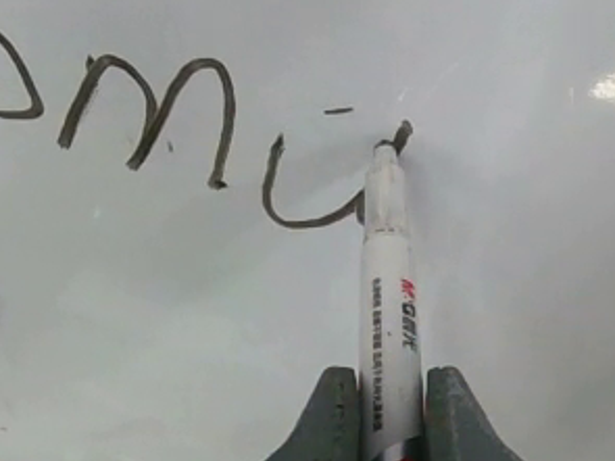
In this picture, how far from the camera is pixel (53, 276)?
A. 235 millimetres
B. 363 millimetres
A
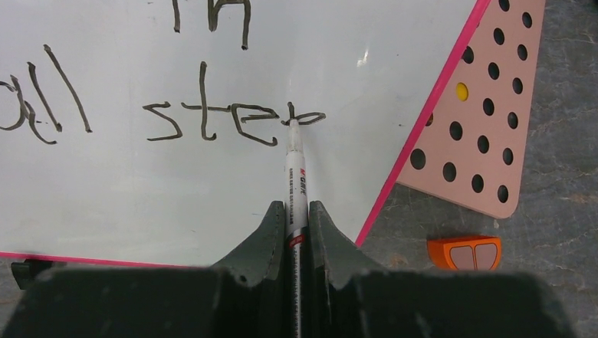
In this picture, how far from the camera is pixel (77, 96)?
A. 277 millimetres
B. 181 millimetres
B
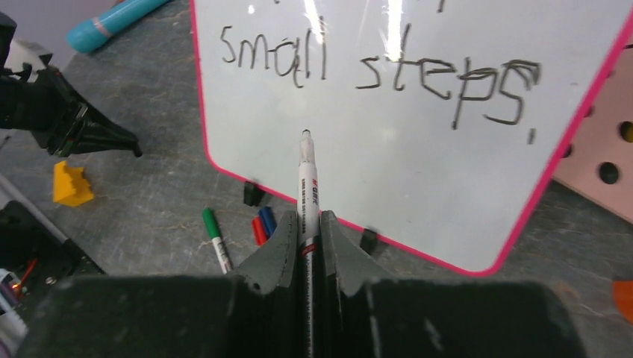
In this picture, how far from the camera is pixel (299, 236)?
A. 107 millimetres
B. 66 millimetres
A
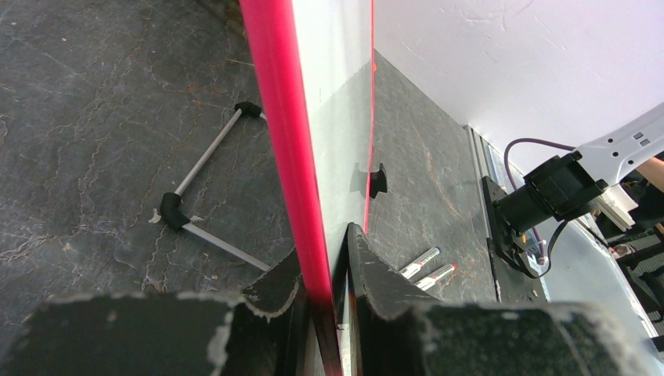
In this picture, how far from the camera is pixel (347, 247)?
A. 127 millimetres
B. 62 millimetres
A
